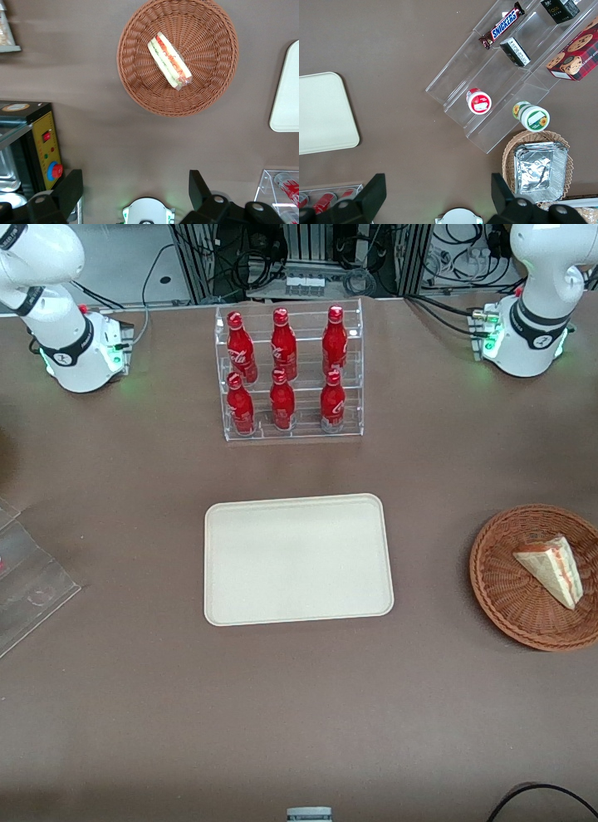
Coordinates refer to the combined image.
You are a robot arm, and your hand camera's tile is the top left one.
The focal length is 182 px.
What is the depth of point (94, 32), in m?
0.476
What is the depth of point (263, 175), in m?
0.625
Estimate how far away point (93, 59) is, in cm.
50.1
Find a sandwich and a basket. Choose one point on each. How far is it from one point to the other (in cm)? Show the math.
Sandwich: pixel (168, 61), depth: about 40.5 cm
Basket: pixel (139, 88), depth: about 50.0 cm
Offset in the image plane: about 8.5 cm
Depth offset = 50.0 - 40.5 = 9.5 cm
Total distance = sqrt(offset in the image plane^2 + depth offset^2) = sqrt(8.5^2 + 9.5^2) = 12.7 cm
